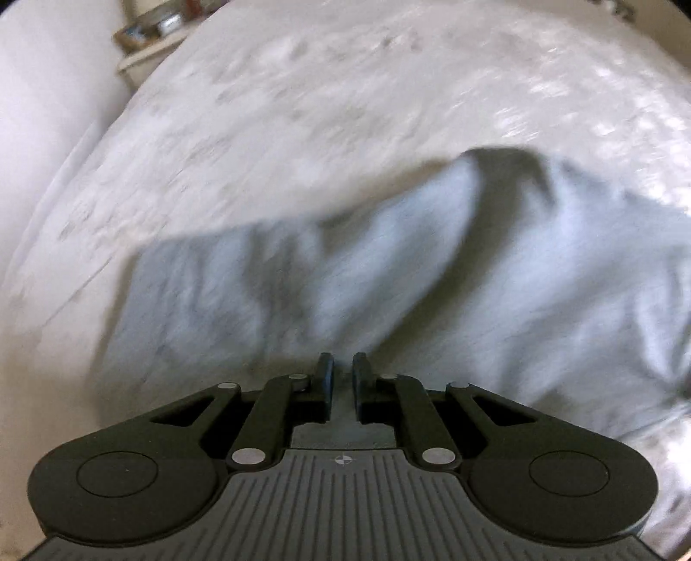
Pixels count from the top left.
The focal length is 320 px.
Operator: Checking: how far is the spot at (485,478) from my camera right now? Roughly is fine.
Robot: Approx. 5 centimeters.
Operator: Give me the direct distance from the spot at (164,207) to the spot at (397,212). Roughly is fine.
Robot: Approx. 22 centimeters.
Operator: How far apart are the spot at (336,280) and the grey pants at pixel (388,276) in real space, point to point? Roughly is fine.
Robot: Approx. 3 centimeters.
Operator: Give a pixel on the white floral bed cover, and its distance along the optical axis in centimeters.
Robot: (302,108), 32 centimeters
